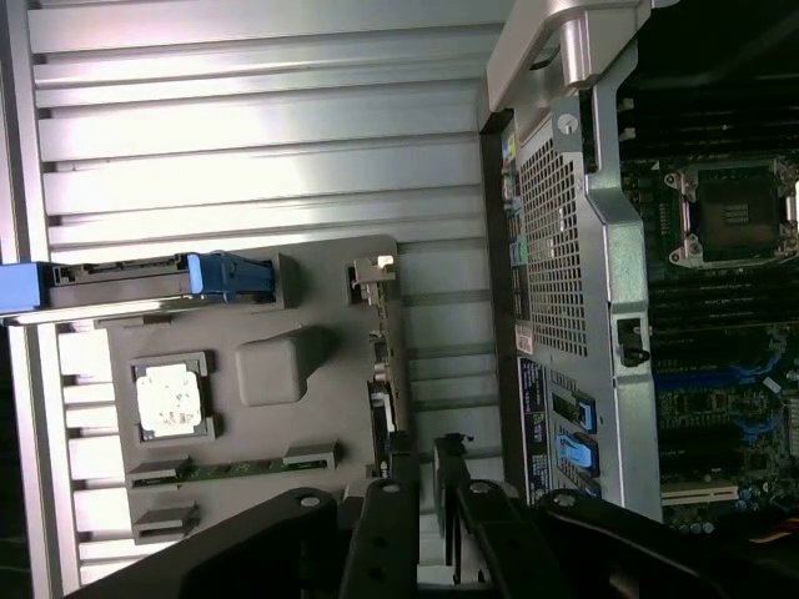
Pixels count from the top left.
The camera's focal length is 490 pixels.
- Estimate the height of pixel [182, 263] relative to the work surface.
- roughly 15.6 cm
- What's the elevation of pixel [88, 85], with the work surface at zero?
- roughly 0.0 cm
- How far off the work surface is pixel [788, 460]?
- roughly 1.6 cm
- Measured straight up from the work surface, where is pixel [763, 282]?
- roughly 1.9 cm
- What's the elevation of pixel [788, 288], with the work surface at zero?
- roughly 1.8 cm
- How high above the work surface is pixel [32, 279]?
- roughly 16.2 cm
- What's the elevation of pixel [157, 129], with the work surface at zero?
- roughly 0.0 cm
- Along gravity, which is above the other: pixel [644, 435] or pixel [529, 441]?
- pixel [644, 435]
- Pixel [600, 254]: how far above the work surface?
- roughly 16.5 cm
